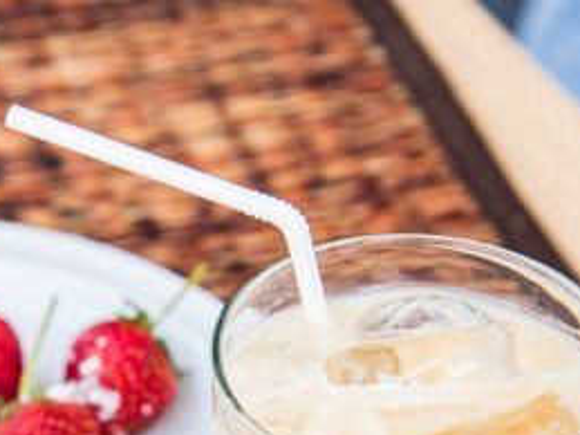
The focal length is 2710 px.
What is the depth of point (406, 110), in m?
0.78
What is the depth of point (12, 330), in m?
0.69
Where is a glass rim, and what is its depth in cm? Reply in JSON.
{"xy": [466, 252], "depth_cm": 53.8}
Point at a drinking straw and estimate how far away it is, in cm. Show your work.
Pixel: (191, 187)
Edges: (12, 106), (316, 261)
Apparent size = √((316 − 12)² + (261 − 106)²) = 341 px
Real size ≈ 6.5 cm
Depth = focal length × real size / apparent size = 2710 × 6.5 / 341 = 51.7 cm
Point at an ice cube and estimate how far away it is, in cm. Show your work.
Pixel: (426, 357)
Edges: (323, 368), (511, 350)
Apparent size = √((511 − 323)² + (368 − 350)²) = 189 px
Real size ≈ 3.6 cm
Depth = focal length × real size / apparent size = 2710 × 3.6 / 189 = 51.6 cm
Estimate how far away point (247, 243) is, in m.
0.73
